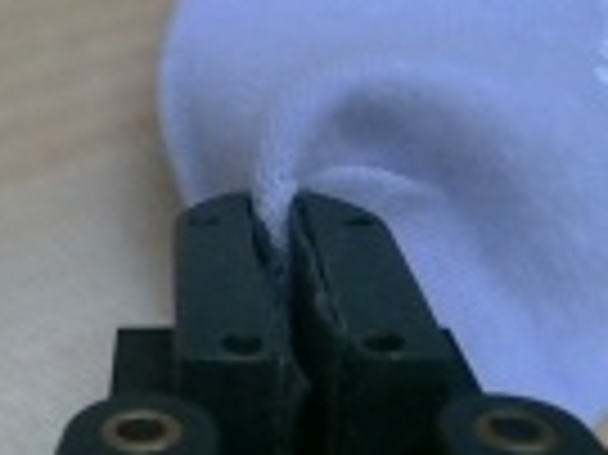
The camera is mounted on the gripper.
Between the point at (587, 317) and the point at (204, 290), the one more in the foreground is the point at (204, 290).
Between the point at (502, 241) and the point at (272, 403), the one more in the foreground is the point at (272, 403).
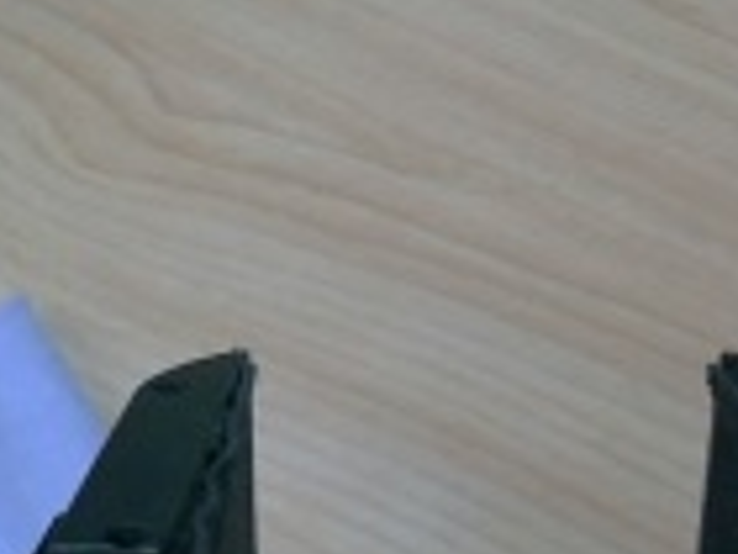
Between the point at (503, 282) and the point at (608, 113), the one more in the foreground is the point at (503, 282).
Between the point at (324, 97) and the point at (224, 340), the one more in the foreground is the point at (224, 340).
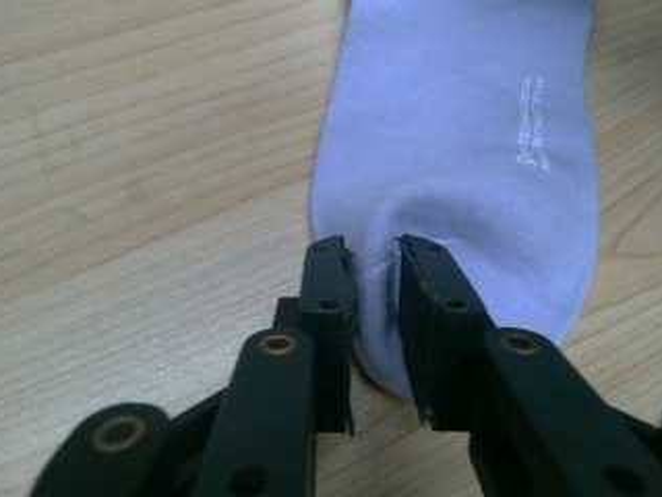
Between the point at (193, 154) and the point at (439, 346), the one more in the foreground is the point at (439, 346).
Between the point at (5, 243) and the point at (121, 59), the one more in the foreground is the point at (5, 243).
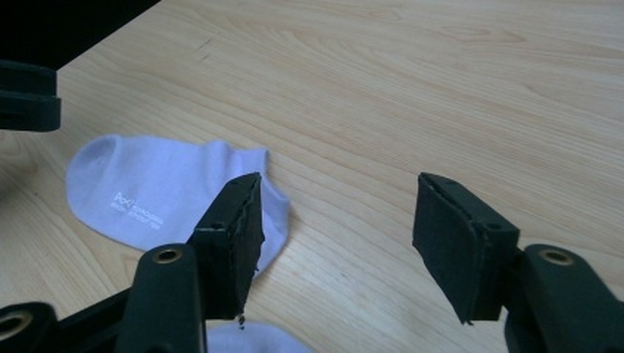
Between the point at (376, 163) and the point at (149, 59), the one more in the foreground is the point at (376, 163).
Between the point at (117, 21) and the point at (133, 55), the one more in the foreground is the point at (133, 55).
